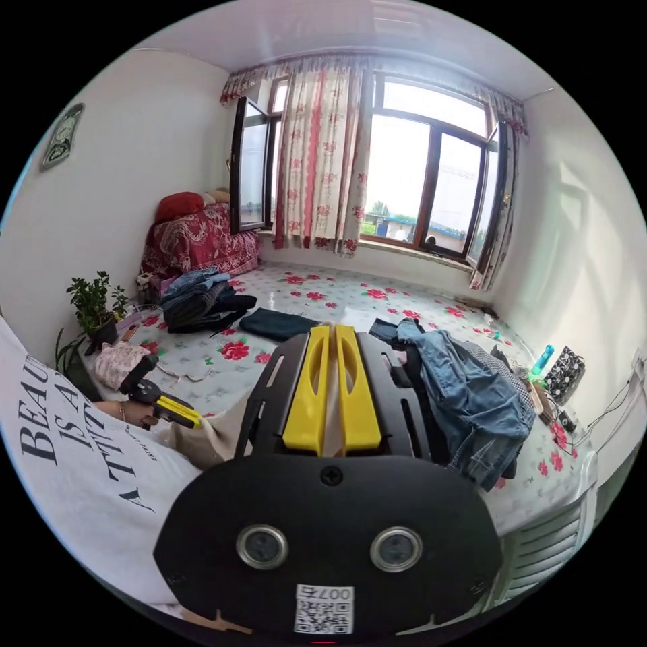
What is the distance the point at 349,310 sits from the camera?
1177mm

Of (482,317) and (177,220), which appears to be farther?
(482,317)

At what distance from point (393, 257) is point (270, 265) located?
1220 mm

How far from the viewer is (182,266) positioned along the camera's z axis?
1039 mm

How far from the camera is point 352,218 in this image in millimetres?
1472

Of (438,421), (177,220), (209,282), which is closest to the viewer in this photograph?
(438,421)

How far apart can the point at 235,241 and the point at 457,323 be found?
195.4 cm

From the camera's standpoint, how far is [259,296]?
1246 mm

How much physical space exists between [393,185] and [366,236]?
0.59 metres

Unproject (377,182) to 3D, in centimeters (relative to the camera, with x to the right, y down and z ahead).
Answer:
(51.6, -140.6, 144.5)

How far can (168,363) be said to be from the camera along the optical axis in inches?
25.19

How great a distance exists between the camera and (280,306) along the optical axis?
114.9cm

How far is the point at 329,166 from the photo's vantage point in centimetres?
126.3

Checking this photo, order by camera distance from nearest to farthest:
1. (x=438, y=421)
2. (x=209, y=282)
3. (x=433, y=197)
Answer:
1. (x=438, y=421)
2. (x=209, y=282)
3. (x=433, y=197)

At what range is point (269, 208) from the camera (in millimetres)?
1834

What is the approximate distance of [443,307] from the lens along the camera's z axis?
1.43 meters

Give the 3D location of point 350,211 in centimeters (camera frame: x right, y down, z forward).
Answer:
(22.8, -101.6, 144.5)

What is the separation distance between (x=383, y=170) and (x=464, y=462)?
2133mm

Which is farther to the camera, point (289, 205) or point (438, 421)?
point (289, 205)

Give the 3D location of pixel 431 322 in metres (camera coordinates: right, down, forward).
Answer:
(0.741, -0.051, 1.179)

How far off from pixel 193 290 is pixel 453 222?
7.349ft

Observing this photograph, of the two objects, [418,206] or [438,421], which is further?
[418,206]

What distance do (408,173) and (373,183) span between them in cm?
35.9
